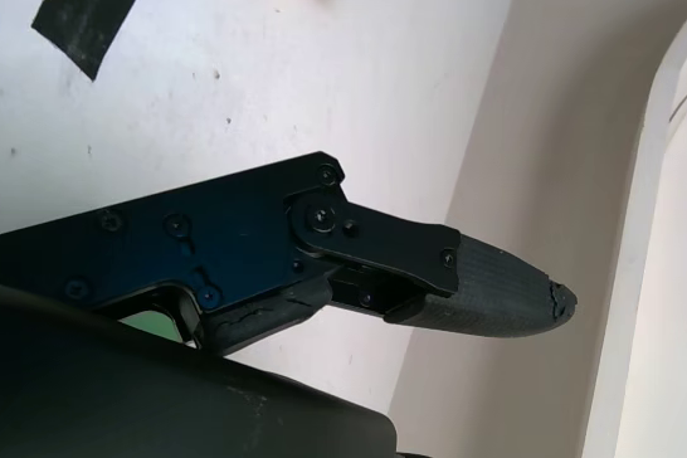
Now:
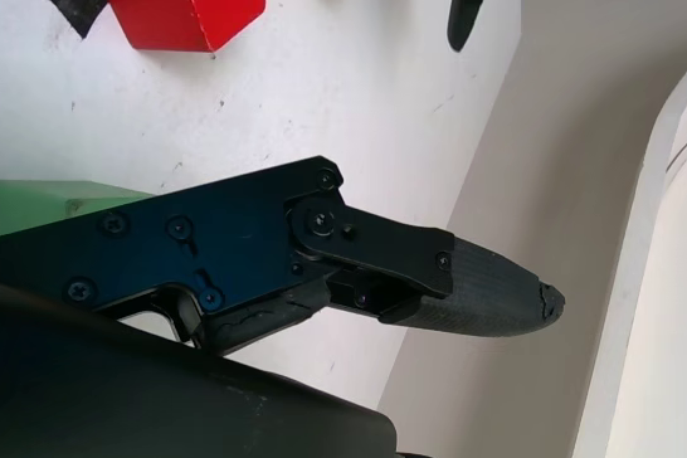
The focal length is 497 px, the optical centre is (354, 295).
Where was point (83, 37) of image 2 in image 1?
[93, 79]
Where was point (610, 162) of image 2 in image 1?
[611, 123]
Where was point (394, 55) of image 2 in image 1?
[390, 42]
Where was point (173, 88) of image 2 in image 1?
[181, 115]
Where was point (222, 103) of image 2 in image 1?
[229, 121]
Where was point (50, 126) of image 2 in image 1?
[71, 174]
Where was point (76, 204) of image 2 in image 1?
hidden
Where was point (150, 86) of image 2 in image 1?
[160, 116]
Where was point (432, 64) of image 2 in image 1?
[426, 44]
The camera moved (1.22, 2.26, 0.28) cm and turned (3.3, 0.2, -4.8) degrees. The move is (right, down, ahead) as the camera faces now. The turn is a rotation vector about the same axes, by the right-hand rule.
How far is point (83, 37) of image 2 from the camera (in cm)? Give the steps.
In image 1: (93, 79)
Lens distortion: small
Without the rotation = (93, 79) rotated by (-3.3, -0.2, 4.8) degrees = (114, 91)
Disparity in y = 91 - 37 = 54 px
Pixels from centre = 91 - 295 = -204 px
Depth = (focal length · move down - pixels from centre · move ahead) / disparity = (497 · 2.26 - (-204) · 0.28) / 54 = (1123.22 - (-57.12)) / 54 = 1180.34 / 54 = 21.9 cm
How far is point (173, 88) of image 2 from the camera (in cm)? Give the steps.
In image 1: (181, 115)
Lens distortion: small
Without the rotation = (181, 115) rotated by (-3.3, -0.2, 4.8) degrees = (197, 133)
Disparity in y = 133 - 88 = 45 px
Pixels from centre = 133 - 295 = -162 px
Depth = (focal length · move down - pixels from centre · move ahead) / disparity = (497 · 2.26 - (-162) · 0.28) / 45 = (1123.22 - (-45.36)) / 45 = 1168.58 / 45 = 26.0 cm
